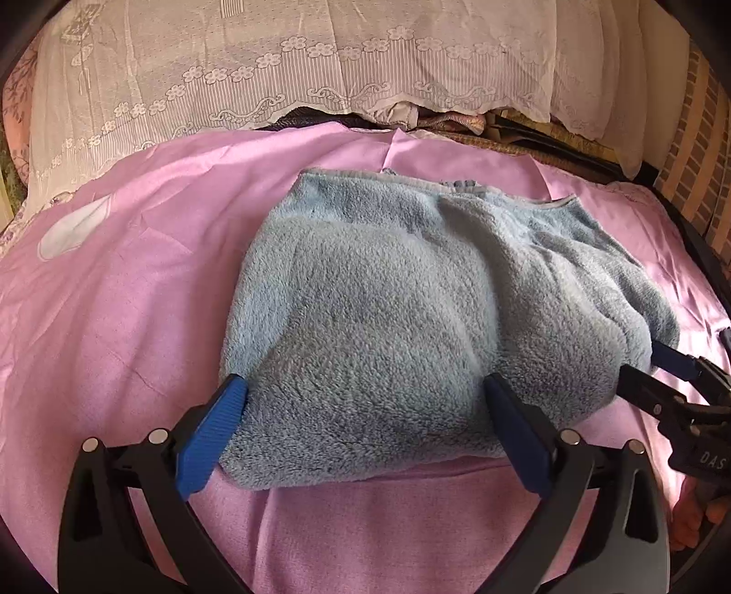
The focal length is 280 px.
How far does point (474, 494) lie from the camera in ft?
0.31

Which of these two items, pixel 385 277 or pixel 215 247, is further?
pixel 215 247

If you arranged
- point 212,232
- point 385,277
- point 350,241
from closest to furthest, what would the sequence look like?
point 385,277, point 350,241, point 212,232

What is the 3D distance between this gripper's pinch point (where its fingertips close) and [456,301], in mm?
57

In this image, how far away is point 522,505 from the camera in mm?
87

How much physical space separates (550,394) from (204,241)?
26.9 centimetres

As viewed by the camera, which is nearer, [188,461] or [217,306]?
[188,461]

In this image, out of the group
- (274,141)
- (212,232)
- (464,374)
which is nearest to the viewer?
(464,374)

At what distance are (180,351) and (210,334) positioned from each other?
0.02 meters

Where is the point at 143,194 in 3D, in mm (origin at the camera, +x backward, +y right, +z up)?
(-265, -286, 138)

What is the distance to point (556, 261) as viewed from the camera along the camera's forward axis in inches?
5.94

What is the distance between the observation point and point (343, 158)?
348 millimetres

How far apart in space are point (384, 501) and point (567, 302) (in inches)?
5.19

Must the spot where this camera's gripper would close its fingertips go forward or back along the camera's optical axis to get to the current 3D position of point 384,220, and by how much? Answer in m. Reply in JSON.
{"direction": "forward", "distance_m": 0.065}

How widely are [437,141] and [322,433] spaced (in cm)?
45.0

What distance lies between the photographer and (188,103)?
428mm

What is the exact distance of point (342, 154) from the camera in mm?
352

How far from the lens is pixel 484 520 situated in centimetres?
8.5

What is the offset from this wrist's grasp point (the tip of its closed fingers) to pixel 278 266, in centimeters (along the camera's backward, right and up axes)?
(-1.3, -4.4, 5.3)

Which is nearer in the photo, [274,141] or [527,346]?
[527,346]

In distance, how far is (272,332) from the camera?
0.12 m

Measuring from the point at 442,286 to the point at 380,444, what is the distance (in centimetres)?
8.0

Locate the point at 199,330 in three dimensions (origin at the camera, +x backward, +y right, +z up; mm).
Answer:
(-148, -98, -18)

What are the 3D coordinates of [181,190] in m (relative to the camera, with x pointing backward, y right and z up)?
(-0.274, -0.223, 0.135)

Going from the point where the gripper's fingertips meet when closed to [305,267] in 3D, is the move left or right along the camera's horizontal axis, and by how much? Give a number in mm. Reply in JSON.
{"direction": "left", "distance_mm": 30}

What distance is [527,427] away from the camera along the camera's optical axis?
0.236 ft

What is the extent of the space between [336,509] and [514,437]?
0.245ft
